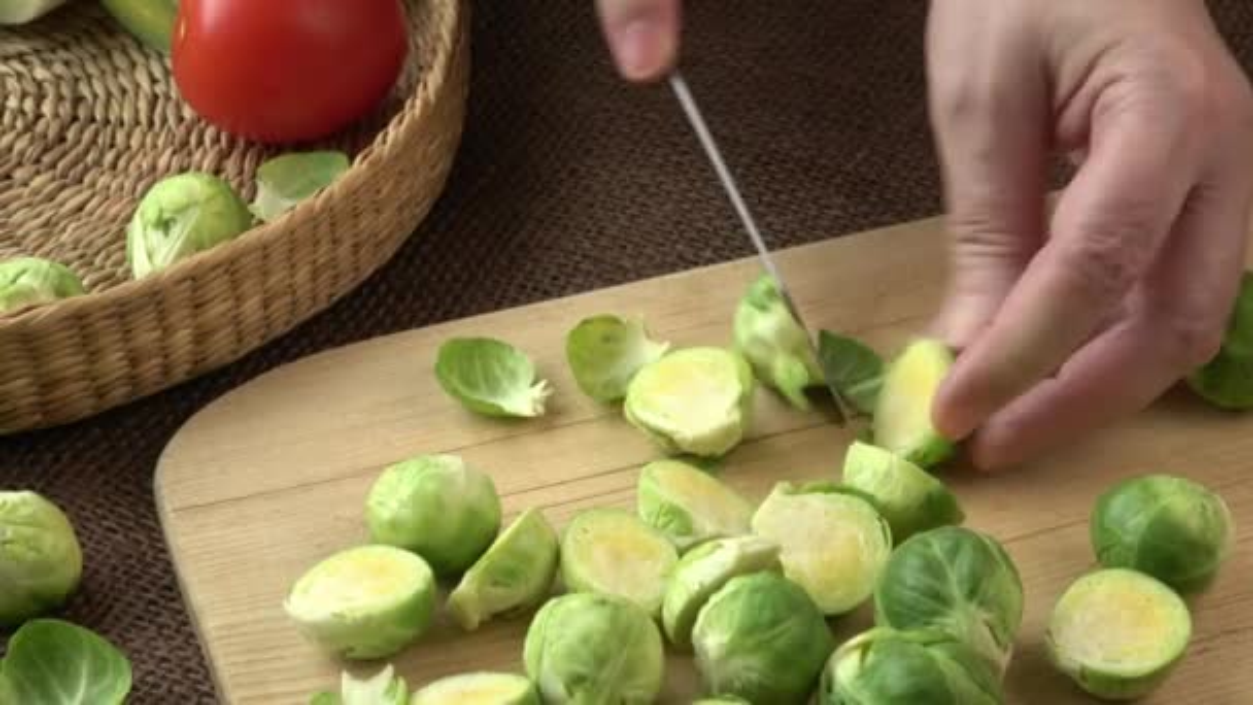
check: width of the brussels sprout located at x=363, y=602 < 10 millimetres? Write 1 for yes and 0 for no.
0

will need to grip the loose sprout leaf located at x=491, y=378, how wide is it
(Unit: mm) Use a full sentence.
The real-world width of the loose sprout leaf located at x=491, y=378 is close to 20 millimetres.

Measure the loose sprout leaf located at x=491, y=378 for me, longest side. (Unit: mm) Use a full sentence.
End to end, the loose sprout leaf located at x=491, y=378 spans about 31 millimetres.

